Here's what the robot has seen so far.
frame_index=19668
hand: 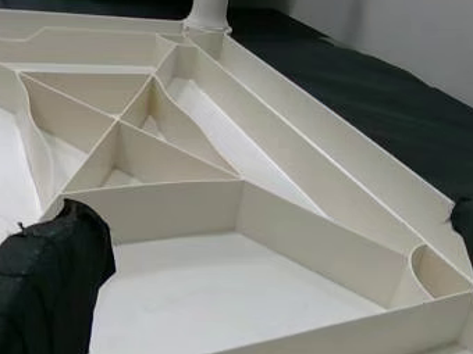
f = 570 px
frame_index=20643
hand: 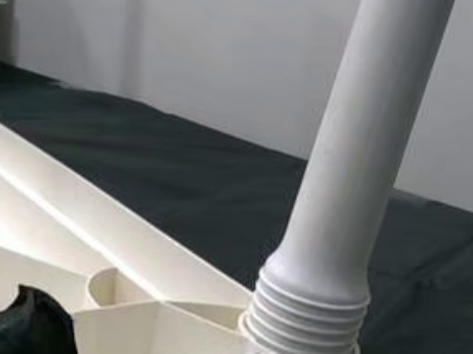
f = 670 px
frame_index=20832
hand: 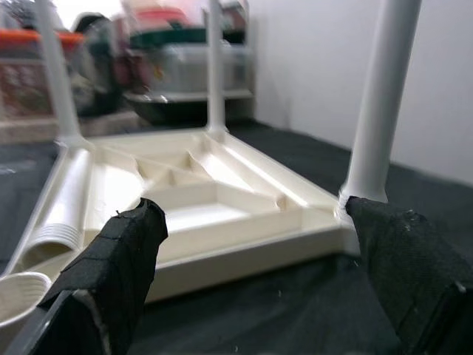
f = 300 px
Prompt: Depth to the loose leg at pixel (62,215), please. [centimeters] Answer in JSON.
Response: {"answer_cm": 31.1}

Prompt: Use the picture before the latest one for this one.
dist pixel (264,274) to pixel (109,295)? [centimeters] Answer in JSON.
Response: {"answer_cm": 9.2}

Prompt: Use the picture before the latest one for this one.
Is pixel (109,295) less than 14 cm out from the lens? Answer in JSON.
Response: {"answer": false}

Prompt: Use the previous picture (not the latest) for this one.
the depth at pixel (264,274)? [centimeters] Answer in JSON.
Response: {"answer_cm": 27.7}

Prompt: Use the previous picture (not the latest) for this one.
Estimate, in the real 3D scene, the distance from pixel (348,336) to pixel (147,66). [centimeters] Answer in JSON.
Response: {"answer_cm": 61.5}

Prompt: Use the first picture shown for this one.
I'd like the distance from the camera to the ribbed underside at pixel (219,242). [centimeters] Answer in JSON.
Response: {"answer_cm": 30.1}

